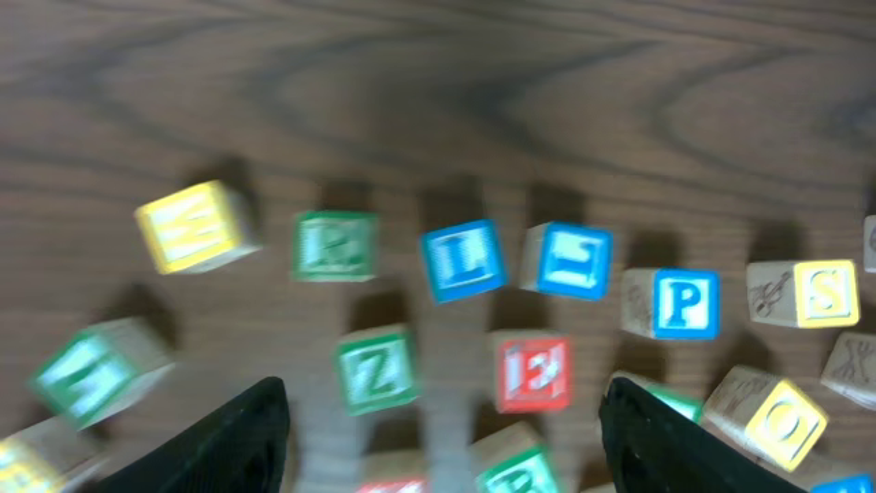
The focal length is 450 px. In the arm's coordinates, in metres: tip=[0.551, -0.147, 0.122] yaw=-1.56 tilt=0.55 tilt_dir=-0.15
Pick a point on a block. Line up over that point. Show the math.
Block: pixel (196, 226)
Going straight down, the gripper lands at: (414, 338)
Gap right in the image ≈ -0.092 m
Gap up in the image ≈ 0.050 m
Image right, in the arm's axes = (cos(yaw), sin(yaw)) = (cos(-1.56), sin(-1.56)) = (0.011, -1.000)
Image up, in the arm's axes = (-sin(yaw), cos(yaw)) = (1.000, 0.011)
Move = gap right × image right + gap up × image up = -0.092 × (0.011, -1.000) + 0.050 × (1.000, 0.011) = (0.049, 0.093) m
New position = tip + move = (0.551, -0.147) + (0.049, 0.093) = (0.600, -0.054) m
Distance to move = √(0.049² + 0.093²) = 0.105 m
Lined up before the move (within 0.02 m)? 0.105 ≥ 0.02, so no
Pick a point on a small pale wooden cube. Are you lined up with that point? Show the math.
Small pale wooden cube: pixel (761, 410)
Going straight down, the gripper lands at: (414, 338)
Gap right in the image ≈ 0.155 m
Gap up in the image ≈ -0.029 m
Image right, in the arm's axes = (cos(yaw), sin(yaw)) = (cos(-1.56), sin(-1.56)) = (0.011, -1.000)
Image up, in the arm's axes = (-sin(yaw), cos(yaw)) = (1.000, 0.011)
Move = gap right × image right + gap up × image up = 0.155 × (0.011, -1.000) + (-0.029) × (1.000, 0.011) = (-0.027, -0.155) m
New position = tip + move = (0.551, -0.147) + (-0.027, -0.155) = (0.524, -0.302) m
Distance to move = √((-0.027)² + (-0.155)²) = 0.157 m
Lined up (within 0.02 m)? 0.157 ≥ 0.02, so no
